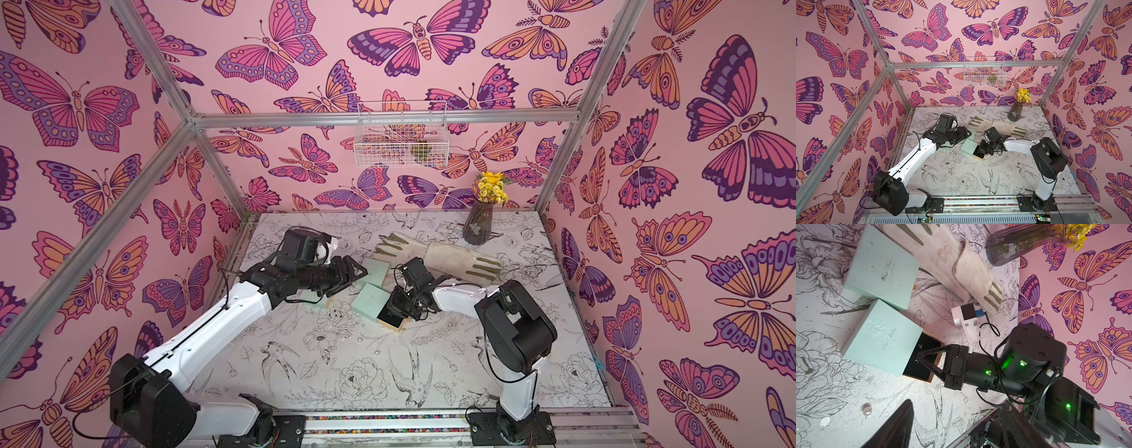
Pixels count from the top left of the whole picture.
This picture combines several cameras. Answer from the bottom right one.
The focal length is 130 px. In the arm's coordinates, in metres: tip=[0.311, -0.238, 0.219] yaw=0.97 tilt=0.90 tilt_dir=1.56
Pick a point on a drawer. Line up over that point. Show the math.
Drawer: at (931, 340)
Where the gripper would land: (880, 364)
Offset right in the picture: about 0.108 m
Offset up in the picture: about 0.029 m
Picture right, in the arm's axes = (cos(yaw), sin(yaw)) = (cos(0.97), sin(0.97)) = (0.565, 0.825)
Picture up, in the arm's axes = (-sin(yaw), cos(yaw)) = (-0.825, 0.565)
Move = offset right * picture right + offset up * picture up = 0.108 * (0.565, 0.825) + 0.029 * (-0.825, 0.565) = (0.037, 0.105) m
Goal = tip + move = (0.311, -0.238) + (0.037, 0.105) = (0.348, -0.133) m
Length of the move = sqrt(0.037^2 + 0.105^2) = 0.111 m
Lined up before moving (within 0.02 m)? 0.111 >= 0.02, so no
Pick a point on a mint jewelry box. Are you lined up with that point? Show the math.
Mint jewelry box: at (883, 342)
Where the gripper would land: (880, 364)
Offset right in the picture: about 0.005 m
Offset up in the picture: about 0.032 m
Picture right, in the arm's axes = (cos(yaw), sin(yaw)) = (cos(0.97), sin(0.97)) = (0.565, 0.825)
Picture up, in the arm's axes = (-sin(yaw), cos(yaw)) = (-0.825, 0.565)
Move = offset right * picture right + offset up * picture up = 0.005 * (0.565, 0.825) + 0.032 * (-0.825, 0.565) = (-0.024, 0.022) m
Goal = tip + move = (0.311, -0.238) + (-0.024, 0.022) = (0.287, -0.216) m
Length of the move = sqrt((-0.024)^2 + 0.022^2) = 0.033 m
Lined up (within 0.02 m)? 0.033 >= 0.02, so no
